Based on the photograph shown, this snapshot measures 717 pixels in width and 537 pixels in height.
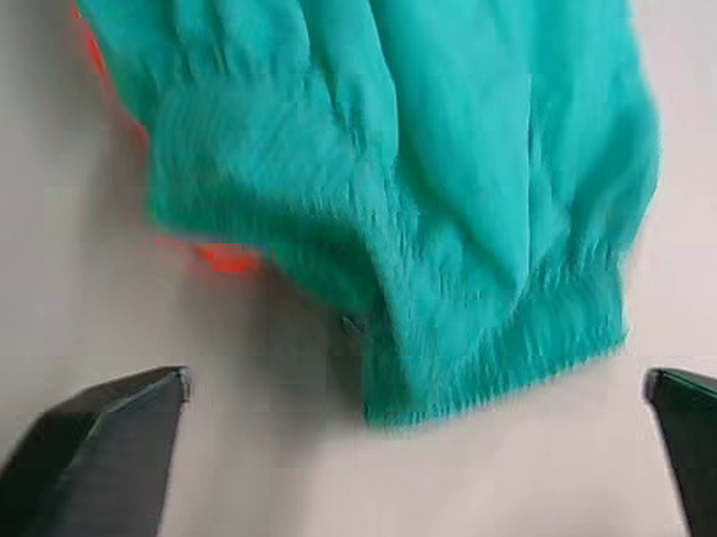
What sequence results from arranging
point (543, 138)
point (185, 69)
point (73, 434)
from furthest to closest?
1. point (543, 138)
2. point (185, 69)
3. point (73, 434)

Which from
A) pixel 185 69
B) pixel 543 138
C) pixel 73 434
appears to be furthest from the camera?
pixel 543 138

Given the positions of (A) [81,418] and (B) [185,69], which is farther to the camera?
(B) [185,69]

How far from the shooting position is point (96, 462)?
2.74 inches

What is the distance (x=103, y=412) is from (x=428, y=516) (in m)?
0.110

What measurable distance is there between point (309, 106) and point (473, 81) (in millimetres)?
40

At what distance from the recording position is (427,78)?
0.136 metres

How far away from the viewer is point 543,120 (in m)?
0.182

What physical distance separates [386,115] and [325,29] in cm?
1.8

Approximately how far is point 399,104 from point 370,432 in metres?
0.078

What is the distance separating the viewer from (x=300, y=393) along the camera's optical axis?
164mm

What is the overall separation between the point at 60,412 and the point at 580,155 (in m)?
0.157

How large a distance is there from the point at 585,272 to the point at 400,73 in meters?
0.083

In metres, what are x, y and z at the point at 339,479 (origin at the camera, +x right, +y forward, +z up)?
(-0.005, 0.160, -0.050)

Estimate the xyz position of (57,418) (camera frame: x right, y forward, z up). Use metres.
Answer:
(-0.032, 0.073, -0.016)

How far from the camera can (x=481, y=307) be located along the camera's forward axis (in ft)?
0.486

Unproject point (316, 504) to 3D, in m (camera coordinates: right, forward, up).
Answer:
(-0.010, 0.156, -0.055)

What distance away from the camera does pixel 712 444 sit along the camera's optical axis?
8.3 cm

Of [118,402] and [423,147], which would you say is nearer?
[118,402]

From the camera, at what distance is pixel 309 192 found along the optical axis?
11.5cm

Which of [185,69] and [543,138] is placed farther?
[543,138]

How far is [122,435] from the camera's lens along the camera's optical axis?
77 millimetres

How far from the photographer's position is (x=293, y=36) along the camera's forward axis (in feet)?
0.407
